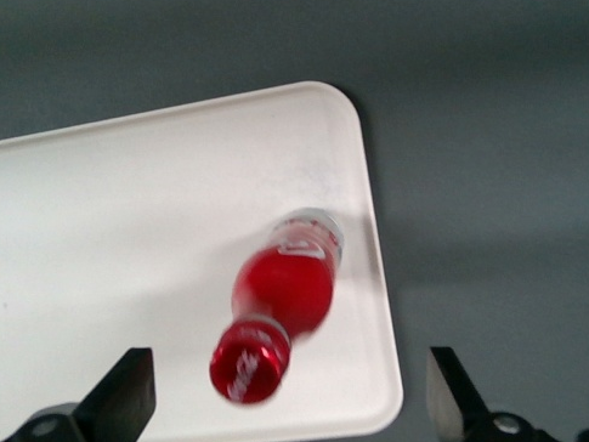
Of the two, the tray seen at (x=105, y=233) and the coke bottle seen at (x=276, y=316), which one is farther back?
tray
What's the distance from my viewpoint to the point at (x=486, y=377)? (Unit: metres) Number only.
0.352
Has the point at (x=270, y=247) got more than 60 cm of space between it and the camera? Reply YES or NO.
NO.
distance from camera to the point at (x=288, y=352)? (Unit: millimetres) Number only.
180
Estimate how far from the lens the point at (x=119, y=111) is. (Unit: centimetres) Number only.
34.5
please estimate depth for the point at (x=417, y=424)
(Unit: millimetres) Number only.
368
